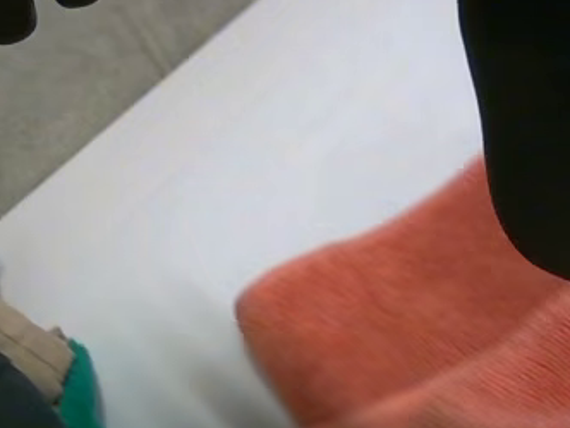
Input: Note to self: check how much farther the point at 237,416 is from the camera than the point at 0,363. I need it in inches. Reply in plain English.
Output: The point at 237,416 sits 3.2 inches further back.
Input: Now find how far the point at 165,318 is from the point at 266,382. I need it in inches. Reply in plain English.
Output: Looks like 3.3 inches.
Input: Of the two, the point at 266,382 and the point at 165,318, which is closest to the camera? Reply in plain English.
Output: The point at 266,382 is closest.
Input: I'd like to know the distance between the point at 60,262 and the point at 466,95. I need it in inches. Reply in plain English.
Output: 11.3 inches or so.
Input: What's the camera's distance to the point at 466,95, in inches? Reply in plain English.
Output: I'd say 16.6 inches.
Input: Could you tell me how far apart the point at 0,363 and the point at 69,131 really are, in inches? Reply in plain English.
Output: approx 17.3 inches
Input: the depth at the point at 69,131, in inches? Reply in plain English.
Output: I'd estimate 25.1 inches.
